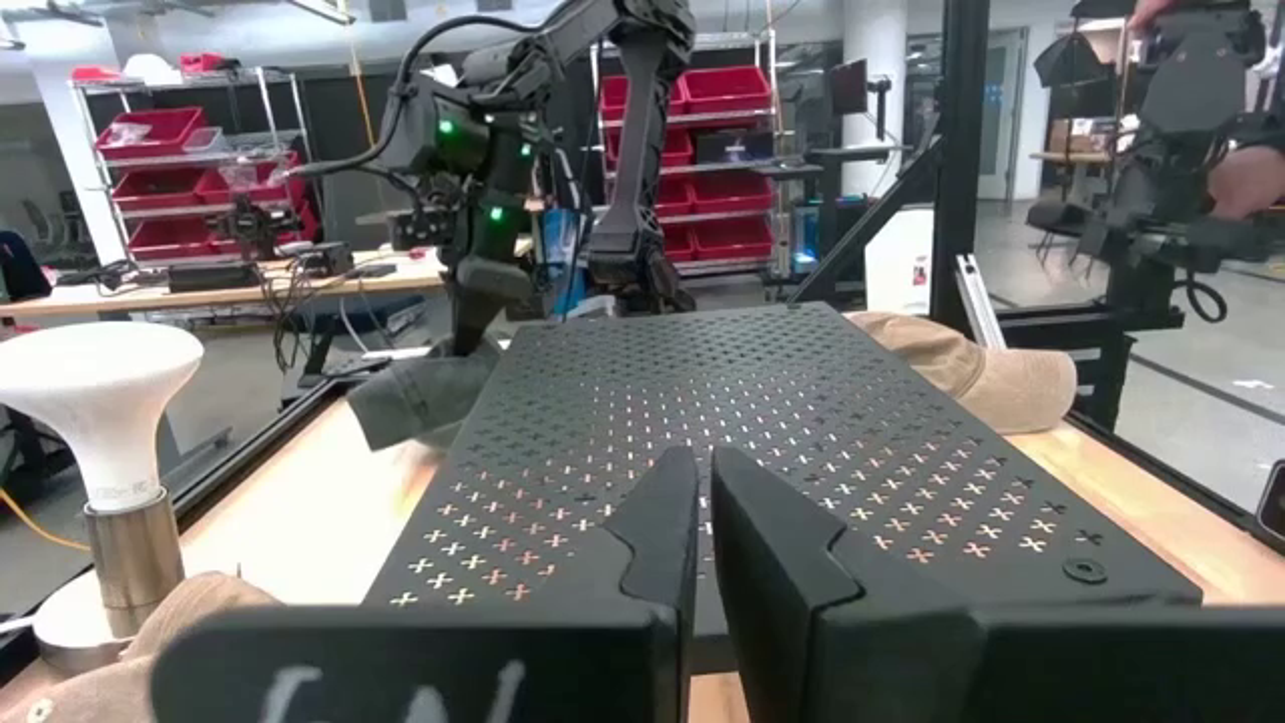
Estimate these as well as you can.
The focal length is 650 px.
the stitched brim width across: 9 cm
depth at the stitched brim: 55 cm
